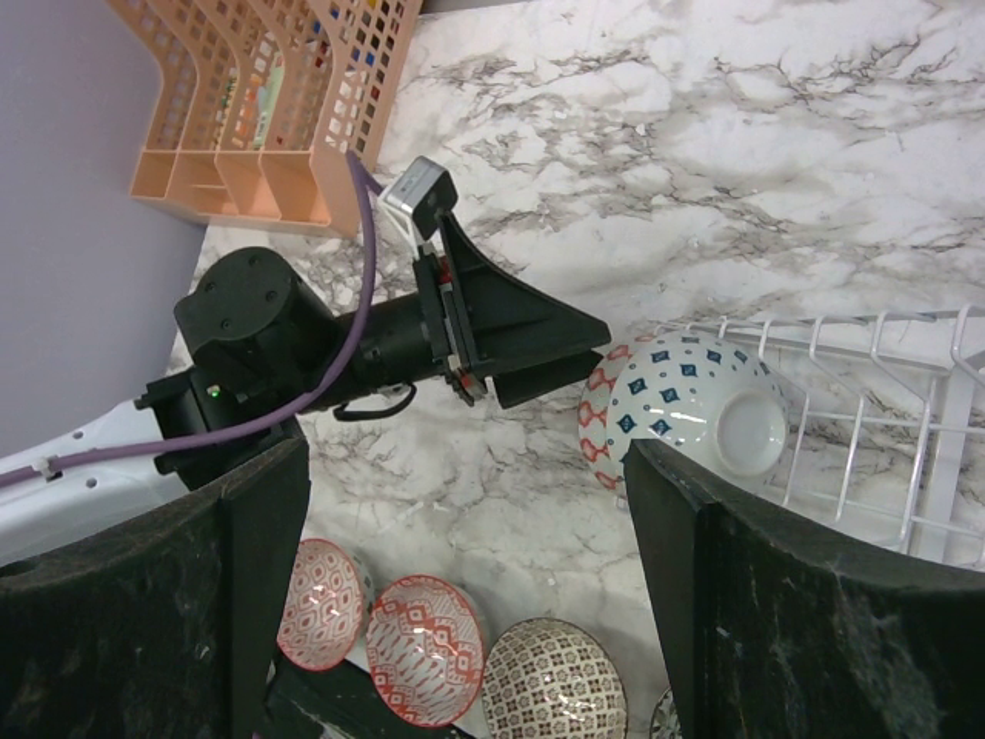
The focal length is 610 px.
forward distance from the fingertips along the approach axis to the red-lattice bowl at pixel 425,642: 0.062 meters
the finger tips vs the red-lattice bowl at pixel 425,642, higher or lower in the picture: higher
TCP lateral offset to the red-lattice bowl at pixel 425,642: left: 0.049 meters
